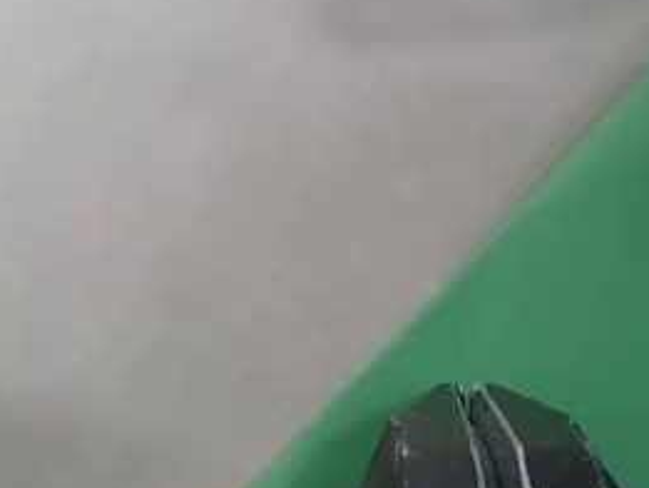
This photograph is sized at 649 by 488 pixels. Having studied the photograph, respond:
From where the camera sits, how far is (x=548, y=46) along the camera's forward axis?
0.486ft

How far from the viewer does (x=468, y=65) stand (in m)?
0.144

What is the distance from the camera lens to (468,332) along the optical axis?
0.356ft

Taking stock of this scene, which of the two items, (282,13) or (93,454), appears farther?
(282,13)

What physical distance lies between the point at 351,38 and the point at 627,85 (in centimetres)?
4.1

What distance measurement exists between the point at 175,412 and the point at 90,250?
0.078ft

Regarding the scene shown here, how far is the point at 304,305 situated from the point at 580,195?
37 mm

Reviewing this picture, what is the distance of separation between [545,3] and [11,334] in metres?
0.093

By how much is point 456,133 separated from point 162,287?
0.046m

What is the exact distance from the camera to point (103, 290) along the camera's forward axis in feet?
0.377

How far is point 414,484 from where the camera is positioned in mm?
70

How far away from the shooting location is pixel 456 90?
0.140 metres

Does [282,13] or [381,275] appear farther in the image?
[282,13]

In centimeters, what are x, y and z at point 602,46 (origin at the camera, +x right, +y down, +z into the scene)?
(4.2, -3.0, 15.0)

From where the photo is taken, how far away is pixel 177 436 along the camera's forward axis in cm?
10.5

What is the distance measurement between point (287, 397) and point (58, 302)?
1.12 inches

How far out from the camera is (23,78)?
5.24 inches

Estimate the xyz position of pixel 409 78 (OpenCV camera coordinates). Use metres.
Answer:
(0.012, -0.023, 0.141)

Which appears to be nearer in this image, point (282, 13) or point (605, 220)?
point (605, 220)

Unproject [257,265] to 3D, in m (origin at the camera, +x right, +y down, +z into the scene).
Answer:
(-0.008, 0.003, 0.119)

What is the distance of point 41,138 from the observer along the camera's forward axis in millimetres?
128
